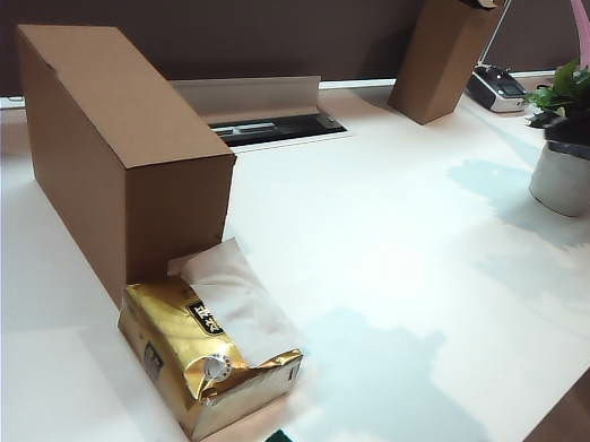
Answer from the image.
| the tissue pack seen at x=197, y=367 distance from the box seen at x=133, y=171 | 15.6 cm |
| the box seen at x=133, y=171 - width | 25.3 cm |
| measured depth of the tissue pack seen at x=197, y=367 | 40.3 cm |
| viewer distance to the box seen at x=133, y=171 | 37.8 cm |
